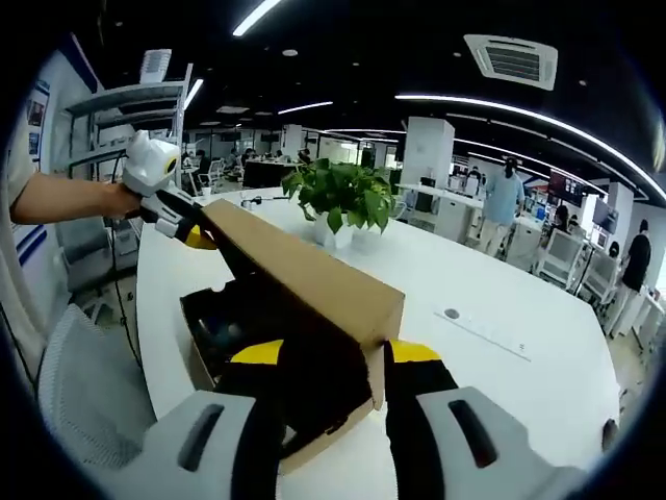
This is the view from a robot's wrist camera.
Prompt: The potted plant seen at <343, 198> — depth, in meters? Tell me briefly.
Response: Roughly 0.64 m from the viewpoint.

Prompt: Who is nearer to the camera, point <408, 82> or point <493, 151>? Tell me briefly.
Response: It looks like point <408, 82> is nearer.

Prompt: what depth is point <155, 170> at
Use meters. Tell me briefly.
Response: Somewhere near 0.19 m.

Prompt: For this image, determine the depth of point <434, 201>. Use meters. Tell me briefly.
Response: Roughly 4.57 m from the viewpoint.

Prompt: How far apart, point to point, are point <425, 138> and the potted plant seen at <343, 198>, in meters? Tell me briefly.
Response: Approximately 5.43 m.

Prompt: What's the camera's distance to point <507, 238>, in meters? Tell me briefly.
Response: Approximately 2.20 m.

